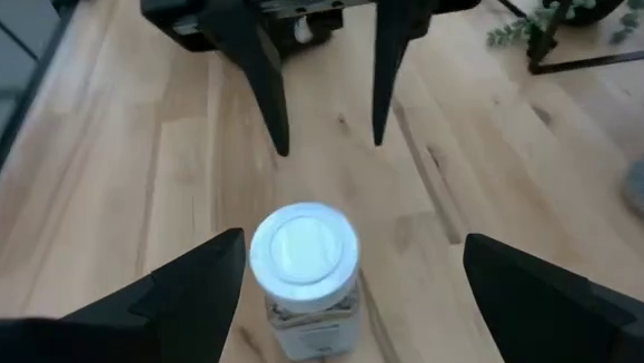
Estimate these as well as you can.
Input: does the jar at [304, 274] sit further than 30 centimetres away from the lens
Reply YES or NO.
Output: NO.
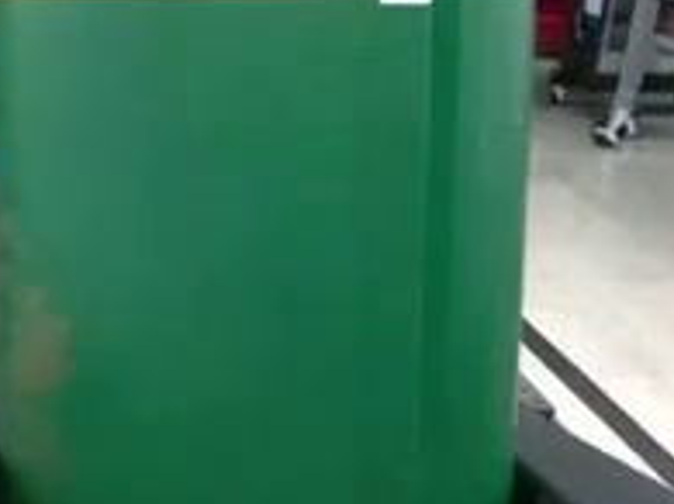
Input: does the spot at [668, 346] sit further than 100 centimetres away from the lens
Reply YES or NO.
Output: YES.
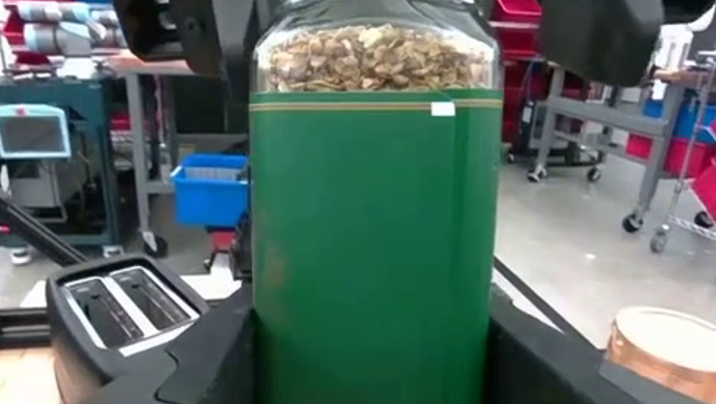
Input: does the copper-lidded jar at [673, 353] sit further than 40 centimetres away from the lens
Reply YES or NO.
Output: NO.
